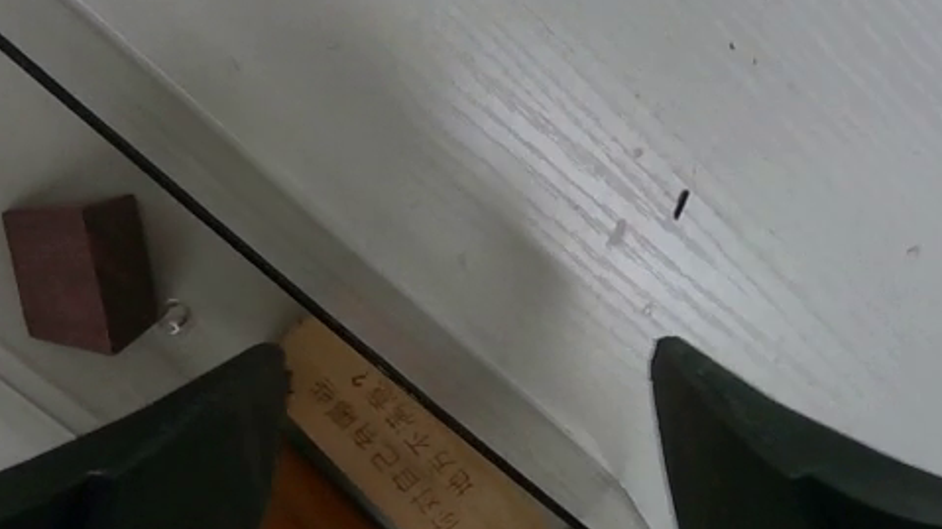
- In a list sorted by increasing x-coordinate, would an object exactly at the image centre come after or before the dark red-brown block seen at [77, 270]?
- After.
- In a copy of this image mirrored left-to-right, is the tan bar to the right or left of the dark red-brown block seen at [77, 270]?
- Left.
